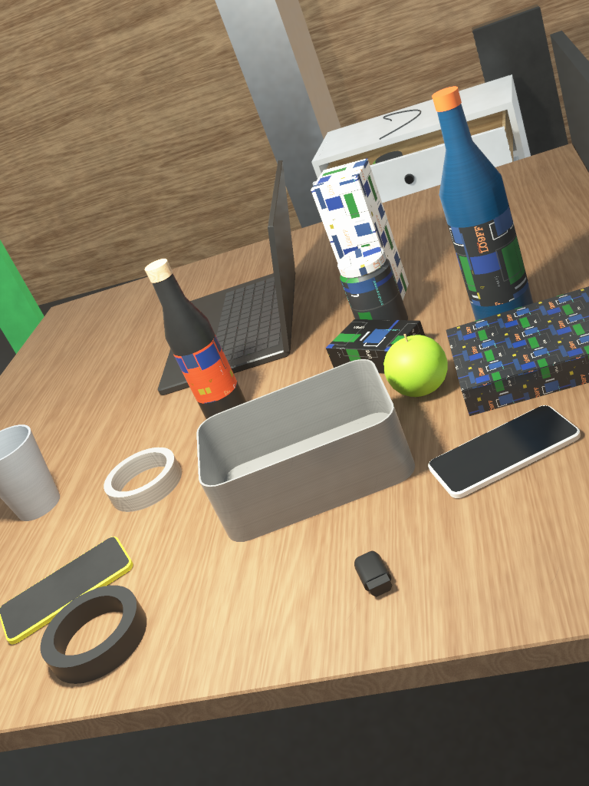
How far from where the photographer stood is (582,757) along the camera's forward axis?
4.725 feet

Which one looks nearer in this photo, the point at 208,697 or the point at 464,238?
the point at 208,697

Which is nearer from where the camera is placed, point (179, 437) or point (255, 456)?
point (255, 456)

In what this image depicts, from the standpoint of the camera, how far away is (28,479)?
1084 mm

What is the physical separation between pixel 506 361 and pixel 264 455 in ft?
1.004

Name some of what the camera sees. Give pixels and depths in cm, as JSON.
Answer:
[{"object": "laptop", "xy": [251, 305], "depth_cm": 142.0}]

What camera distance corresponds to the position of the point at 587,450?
0.841m

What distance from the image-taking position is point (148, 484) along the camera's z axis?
3.404 ft

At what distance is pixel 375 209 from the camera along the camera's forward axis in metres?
1.201

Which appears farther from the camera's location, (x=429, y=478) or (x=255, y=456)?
(x=255, y=456)

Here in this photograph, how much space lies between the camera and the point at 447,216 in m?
1.031

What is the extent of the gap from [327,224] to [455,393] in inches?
13.29

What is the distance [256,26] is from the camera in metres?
2.581

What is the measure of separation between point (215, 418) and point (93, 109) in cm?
334.1

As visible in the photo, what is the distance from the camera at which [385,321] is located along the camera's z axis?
44.90 inches

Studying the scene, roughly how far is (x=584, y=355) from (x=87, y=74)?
349.3 cm

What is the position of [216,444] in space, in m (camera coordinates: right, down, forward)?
(-0.093, 0.061, 1.017)

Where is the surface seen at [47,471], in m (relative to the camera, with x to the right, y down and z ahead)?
(-0.323, 0.103, 1.115)
